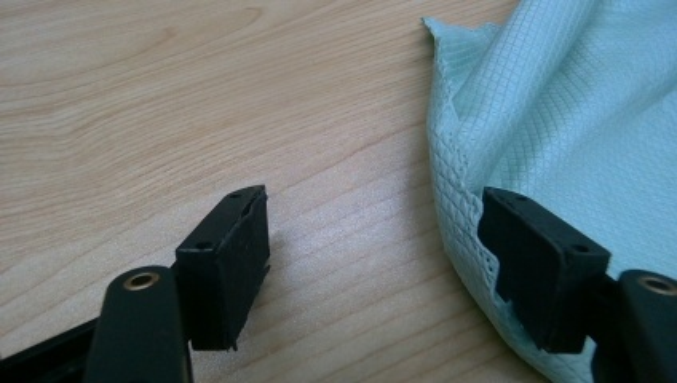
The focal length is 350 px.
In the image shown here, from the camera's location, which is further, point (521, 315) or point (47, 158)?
point (47, 158)

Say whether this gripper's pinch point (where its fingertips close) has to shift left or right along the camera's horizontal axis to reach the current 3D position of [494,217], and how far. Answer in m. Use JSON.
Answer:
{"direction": "right", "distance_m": 0.028}

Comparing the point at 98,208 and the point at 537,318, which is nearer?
the point at 537,318

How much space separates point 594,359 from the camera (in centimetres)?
6.3

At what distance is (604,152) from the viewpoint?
0.356 ft

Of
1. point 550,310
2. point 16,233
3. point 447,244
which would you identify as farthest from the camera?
point 16,233

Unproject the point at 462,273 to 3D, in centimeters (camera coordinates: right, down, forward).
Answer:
(3.1, 2.1, 8.7)

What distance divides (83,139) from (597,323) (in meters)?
0.162

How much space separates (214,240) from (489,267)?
6.1cm

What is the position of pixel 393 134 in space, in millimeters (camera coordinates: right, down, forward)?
(20, -21, 129)

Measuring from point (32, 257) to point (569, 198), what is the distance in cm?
16.1

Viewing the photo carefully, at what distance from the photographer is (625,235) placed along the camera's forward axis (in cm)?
10.6

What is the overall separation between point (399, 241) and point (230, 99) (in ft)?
0.285

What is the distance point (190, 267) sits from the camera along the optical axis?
0.065m

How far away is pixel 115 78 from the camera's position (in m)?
0.144

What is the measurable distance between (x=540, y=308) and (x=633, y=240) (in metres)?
0.064

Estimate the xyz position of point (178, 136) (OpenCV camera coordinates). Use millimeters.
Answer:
(-60, -21, 129)

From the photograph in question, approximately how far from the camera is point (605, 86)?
0.387 ft

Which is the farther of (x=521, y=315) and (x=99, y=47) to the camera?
(x=99, y=47)

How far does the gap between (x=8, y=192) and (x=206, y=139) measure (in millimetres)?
67

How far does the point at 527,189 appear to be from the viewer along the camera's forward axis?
0.101 metres

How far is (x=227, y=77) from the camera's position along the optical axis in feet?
0.474

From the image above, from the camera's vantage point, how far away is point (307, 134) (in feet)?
0.424

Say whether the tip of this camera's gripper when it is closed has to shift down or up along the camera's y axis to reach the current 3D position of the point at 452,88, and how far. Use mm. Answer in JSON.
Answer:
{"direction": "up", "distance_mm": 43}

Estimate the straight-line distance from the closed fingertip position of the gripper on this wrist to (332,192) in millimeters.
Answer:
14

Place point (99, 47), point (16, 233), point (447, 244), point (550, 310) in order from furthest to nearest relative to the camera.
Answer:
point (99, 47) → point (16, 233) → point (447, 244) → point (550, 310)

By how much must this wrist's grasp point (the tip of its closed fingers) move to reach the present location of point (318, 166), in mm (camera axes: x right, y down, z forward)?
(-17, -16, 8)
